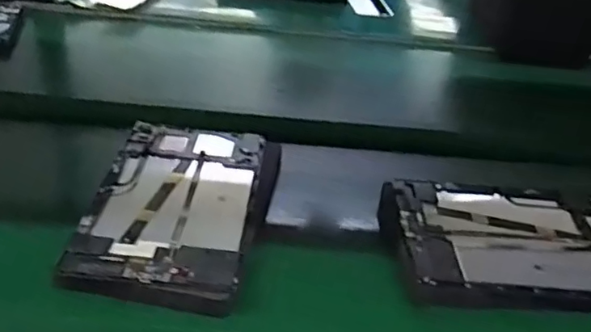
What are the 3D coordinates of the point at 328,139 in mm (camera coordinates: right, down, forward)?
(42, -34, 726)

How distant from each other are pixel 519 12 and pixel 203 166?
1.981 ft

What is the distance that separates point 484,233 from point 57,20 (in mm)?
811

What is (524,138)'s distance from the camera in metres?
1.04

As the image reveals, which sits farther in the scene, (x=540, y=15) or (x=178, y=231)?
(x=540, y=15)

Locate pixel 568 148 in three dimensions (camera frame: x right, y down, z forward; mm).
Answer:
(492, -32, 1037)

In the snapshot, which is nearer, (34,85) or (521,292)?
(521,292)

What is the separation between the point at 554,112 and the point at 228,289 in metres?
0.79

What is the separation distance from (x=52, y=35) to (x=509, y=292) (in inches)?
34.60

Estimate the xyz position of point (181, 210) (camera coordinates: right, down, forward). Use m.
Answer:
(-0.108, 0.042, 0.537)

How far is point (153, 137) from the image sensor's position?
2.064 feet

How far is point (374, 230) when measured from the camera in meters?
0.60

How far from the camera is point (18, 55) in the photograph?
1006mm

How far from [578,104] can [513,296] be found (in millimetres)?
659

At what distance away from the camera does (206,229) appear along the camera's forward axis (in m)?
0.52

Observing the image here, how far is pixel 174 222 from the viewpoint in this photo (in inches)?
20.46

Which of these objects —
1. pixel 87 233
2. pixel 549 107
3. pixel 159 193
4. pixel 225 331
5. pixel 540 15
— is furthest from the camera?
pixel 549 107

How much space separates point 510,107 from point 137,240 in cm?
75.6

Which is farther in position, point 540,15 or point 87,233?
point 540,15

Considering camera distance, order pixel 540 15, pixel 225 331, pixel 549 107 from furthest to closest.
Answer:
pixel 549 107
pixel 540 15
pixel 225 331

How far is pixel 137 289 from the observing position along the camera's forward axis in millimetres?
456

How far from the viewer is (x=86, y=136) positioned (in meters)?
0.99

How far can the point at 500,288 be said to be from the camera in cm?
49.1
